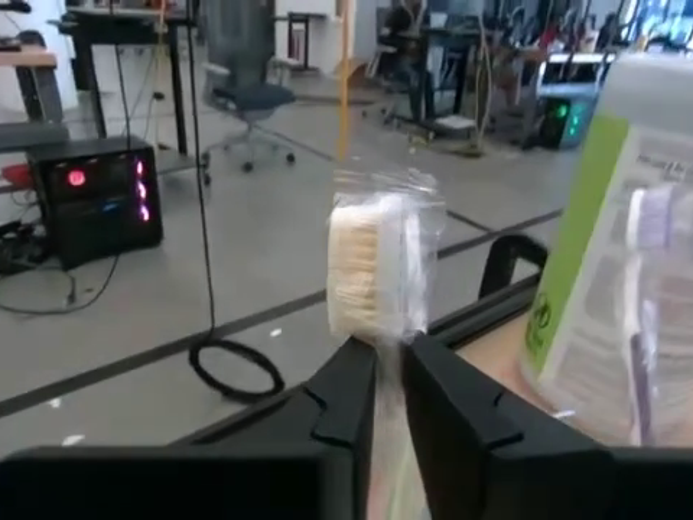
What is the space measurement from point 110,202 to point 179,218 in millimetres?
487

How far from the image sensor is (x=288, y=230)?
247.6 centimetres

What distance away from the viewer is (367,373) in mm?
81

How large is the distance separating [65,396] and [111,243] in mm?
911

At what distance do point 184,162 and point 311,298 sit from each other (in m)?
1.556

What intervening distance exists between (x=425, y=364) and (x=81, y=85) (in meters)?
3.267

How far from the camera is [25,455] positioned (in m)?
0.035

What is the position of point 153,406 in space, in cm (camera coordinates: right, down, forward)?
(-56.4, 42.8, 135.3)

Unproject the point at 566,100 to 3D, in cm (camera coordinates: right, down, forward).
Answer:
(198.7, -144.1, 422.6)

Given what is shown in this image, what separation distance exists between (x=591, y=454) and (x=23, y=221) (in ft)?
8.583

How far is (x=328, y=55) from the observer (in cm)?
526.7

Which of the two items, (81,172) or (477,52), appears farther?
(477,52)

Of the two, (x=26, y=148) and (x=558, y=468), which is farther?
(x=26, y=148)

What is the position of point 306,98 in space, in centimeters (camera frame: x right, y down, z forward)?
(-43.1, -174.3, 507.4)

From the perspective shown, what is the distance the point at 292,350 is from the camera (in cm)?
162.2

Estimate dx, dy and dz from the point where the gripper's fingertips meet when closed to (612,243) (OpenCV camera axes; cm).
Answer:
(13.2, -2.9, 13.8)

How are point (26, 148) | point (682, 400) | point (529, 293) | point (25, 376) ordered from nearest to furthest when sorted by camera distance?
point (682, 400), point (529, 293), point (25, 376), point (26, 148)

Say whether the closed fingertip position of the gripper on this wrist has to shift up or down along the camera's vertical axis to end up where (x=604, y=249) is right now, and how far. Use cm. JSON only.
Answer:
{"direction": "up", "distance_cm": 2.6}

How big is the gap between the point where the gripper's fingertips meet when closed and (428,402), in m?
0.028

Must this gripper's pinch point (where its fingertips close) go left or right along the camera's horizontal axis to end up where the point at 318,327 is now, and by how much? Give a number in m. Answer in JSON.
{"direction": "left", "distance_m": 0.115}

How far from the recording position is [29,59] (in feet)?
6.110

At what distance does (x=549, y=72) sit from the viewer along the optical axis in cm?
437.4

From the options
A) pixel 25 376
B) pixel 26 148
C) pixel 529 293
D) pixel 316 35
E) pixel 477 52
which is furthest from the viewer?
pixel 316 35

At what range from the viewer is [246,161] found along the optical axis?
3371 mm

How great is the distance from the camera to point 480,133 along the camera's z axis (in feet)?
13.899

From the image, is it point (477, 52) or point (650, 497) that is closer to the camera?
point (650, 497)

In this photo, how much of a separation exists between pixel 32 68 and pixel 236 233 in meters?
1.112
